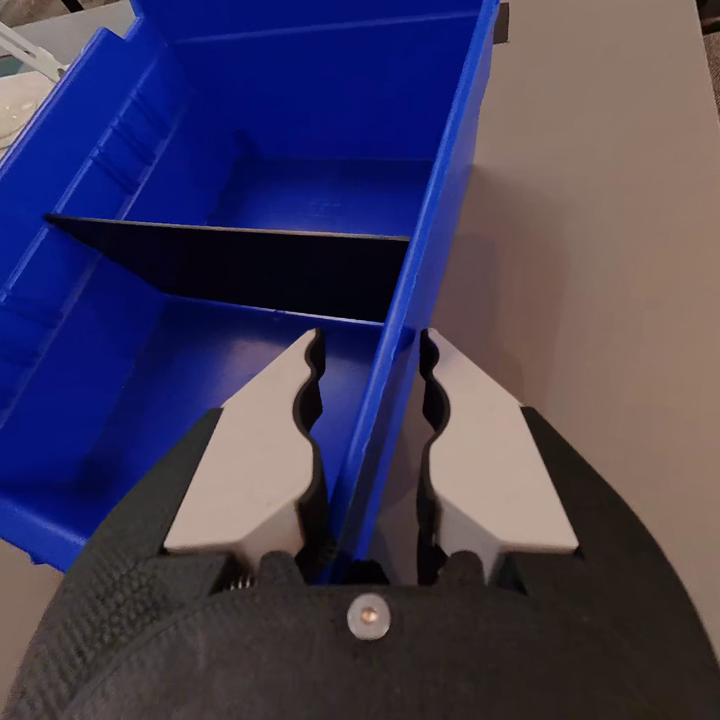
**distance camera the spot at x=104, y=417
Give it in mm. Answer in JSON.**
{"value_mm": 234}

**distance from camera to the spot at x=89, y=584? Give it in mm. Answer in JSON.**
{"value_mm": 58}

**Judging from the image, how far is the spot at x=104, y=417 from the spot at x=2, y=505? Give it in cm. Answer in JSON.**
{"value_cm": 7.0}

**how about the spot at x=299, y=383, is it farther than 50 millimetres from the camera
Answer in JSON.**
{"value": true}

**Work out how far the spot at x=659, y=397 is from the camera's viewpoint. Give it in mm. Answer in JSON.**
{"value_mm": 160}

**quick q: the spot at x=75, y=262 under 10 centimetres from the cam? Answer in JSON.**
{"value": false}

